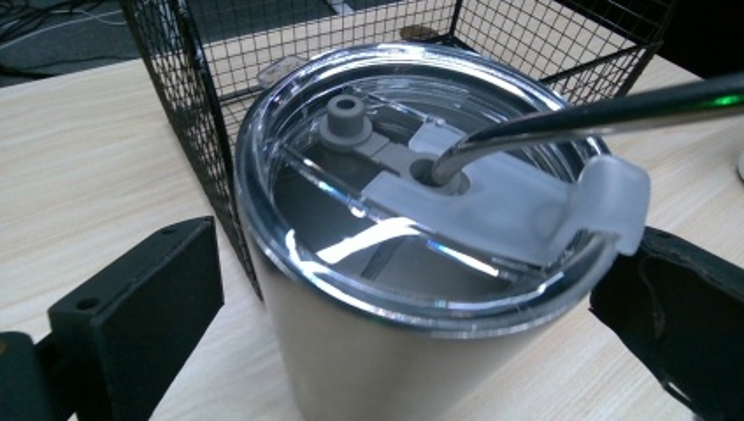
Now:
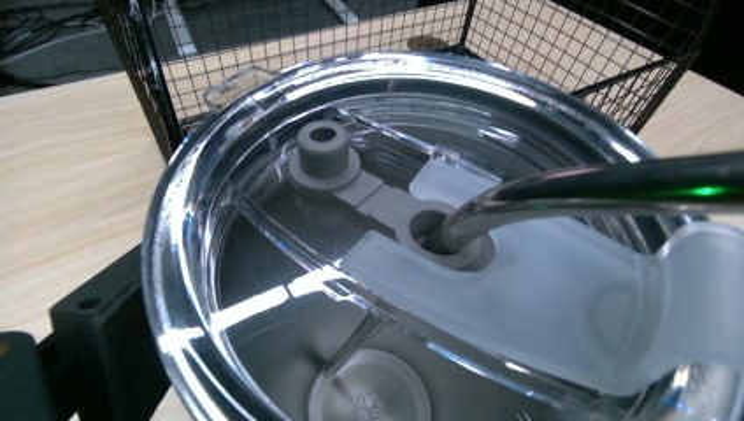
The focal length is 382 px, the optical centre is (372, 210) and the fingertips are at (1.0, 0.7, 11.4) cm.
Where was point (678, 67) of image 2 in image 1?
[644, 55]
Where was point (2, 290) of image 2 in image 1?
[39, 258]
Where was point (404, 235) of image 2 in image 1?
[406, 175]
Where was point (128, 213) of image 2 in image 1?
[147, 190]
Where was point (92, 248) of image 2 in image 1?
[116, 222]
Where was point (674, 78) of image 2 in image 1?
[641, 64]
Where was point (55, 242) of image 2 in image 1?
[82, 217]
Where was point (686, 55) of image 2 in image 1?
[651, 44]
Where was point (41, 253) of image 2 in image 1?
[70, 227]
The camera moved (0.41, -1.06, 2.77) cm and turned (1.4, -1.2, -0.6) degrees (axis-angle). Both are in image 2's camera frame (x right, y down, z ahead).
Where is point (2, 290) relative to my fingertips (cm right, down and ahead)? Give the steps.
In image 1: (39, 258)
Lens distortion: small
Corrected for the turn = (39, 258) rotated by (-1.4, 1.2, 0.6) degrees = (51, 263)
Shift in x = 51 - 2 = 49 px
Pixels from centre = 51 - 372 = -321 px
Depth = (focal length × move right - pixels from centre × move ahead) / shift = (382 × 0.41 - (-321) × 2.77) / 49 = (156.62 - (-889.17)) / 49 = 1045.79 / 49 = 21.3 cm
Right of the camera ≈ -20.8 cm
Down from the camera ≈ 4.5 cm
Offset = (right, down, depth) - fingertips = (-20.8, 4.5, 21.3) - (1.0, 0.7, 11.4) = (-21.8, 3.8, 9.9) cm
If I closed now, would that point be between the fingertips? no
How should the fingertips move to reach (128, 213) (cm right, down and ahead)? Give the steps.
In image 1: (147, 190)
Lens distortion: small
Corrected for the turn = (147, 190) rotated by (-1.4, 1.2, 0.6) degrees = (158, 197)
Shift in x = 158 - 128 = 30 px
Pixels from centre = 158 - 372 = -214 px
Depth = (focal length × move right - pixels from centre × move ahead) / shift = (382 × 0.41 - (-214) × 2.77) / 30 = (156.62 - (-592.78)) / 30 = 749.4 / 30 = 25.0 cm
Right of the camera ≈ -16.1 cm
Down from the camera ≈ 0.1 cm
Offset = (right, down, depth) - fingertips = (-16.1, 0.1, 25.0) - (1.0, 0.7, 11.4) = (-17.1, -0.6, 13.6) cm
If I closed now, would that point be between the fingertips? no
